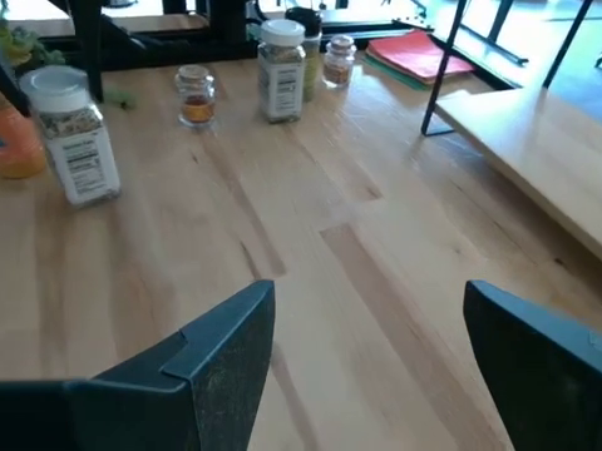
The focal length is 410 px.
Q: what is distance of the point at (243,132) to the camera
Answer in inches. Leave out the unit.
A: 18.9
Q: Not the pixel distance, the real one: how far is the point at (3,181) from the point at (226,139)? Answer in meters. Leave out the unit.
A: 0.210
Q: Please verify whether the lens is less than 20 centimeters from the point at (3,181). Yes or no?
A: No
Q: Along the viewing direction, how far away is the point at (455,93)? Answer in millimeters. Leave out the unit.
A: 598
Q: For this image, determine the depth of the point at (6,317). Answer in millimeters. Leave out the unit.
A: 295
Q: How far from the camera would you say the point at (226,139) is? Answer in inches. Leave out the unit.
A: 18.4
